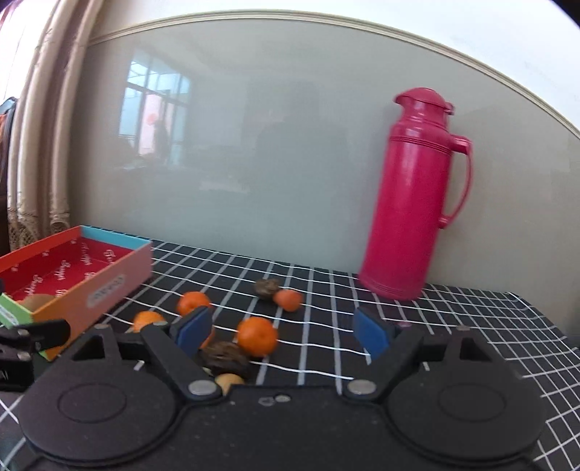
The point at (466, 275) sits 21.8 in from the camera.
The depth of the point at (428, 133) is 15.0 in.
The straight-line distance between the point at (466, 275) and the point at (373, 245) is 11.8 in.
